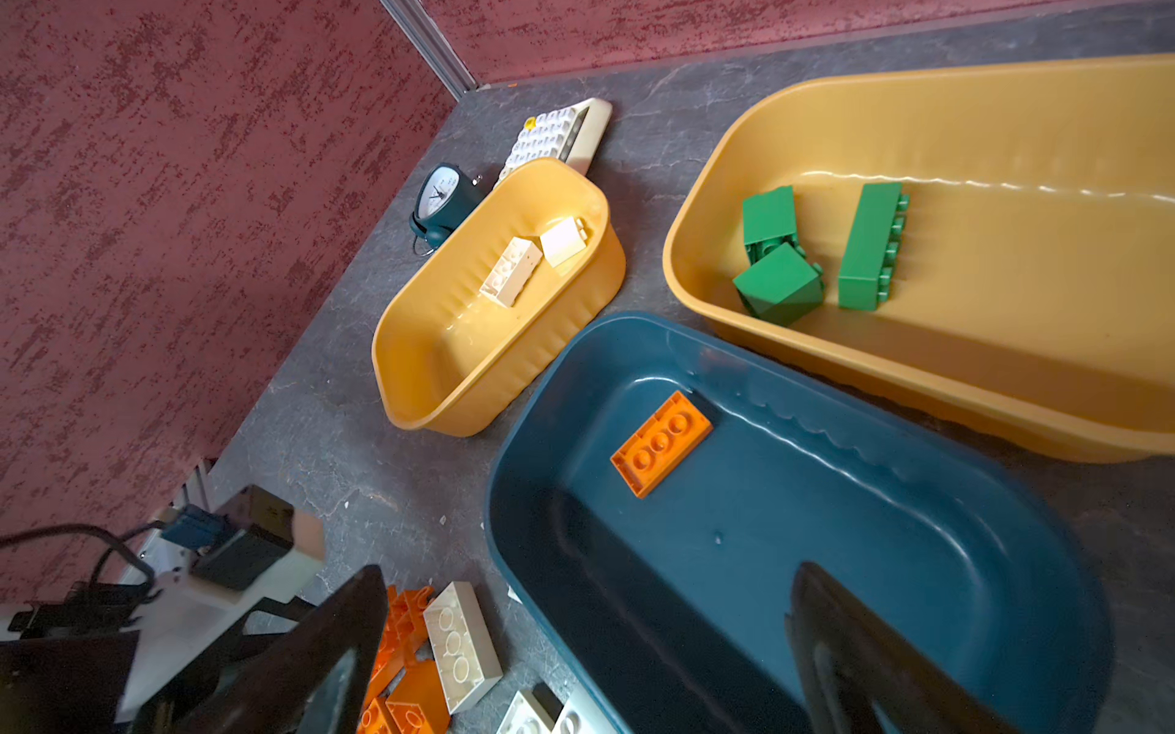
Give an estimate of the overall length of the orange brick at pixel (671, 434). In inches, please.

roughly 2.5in

